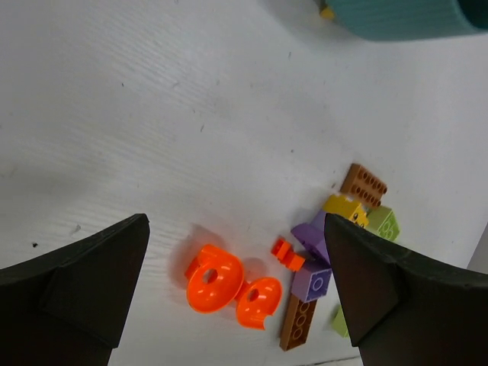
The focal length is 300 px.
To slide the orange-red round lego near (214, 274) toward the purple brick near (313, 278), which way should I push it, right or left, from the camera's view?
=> right
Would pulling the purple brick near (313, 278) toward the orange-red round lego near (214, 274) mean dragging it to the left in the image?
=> yes
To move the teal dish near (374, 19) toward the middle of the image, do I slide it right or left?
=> left
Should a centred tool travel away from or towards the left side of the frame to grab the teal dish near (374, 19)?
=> away from
